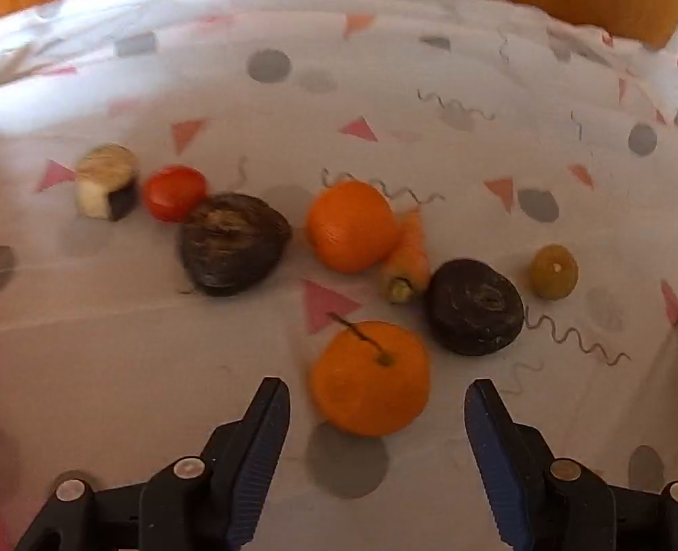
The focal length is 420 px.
The scene depth at the spot at pixel (174,523) is 60 millimetres.
The scene depth at the spot at pixel (123,127) is 216 millimetres.
The scene depth at the spot at pixel (458,530) is 129 millimetres.
The scene depth at the spot at pixel (124,116) is 221 millimetres.
The scene depth at the spot at pixel (475,522) is 131 millimetres.
The scene depth at the spot at pixel (612,341) is 186 millimetres.
The camera sees the spot at pixel (281,243) at a depth of 169 millimetres.
A string stretched from the spot at pixel (123,127) to the spot at pixel (612,341) would measure 303 millimetres.
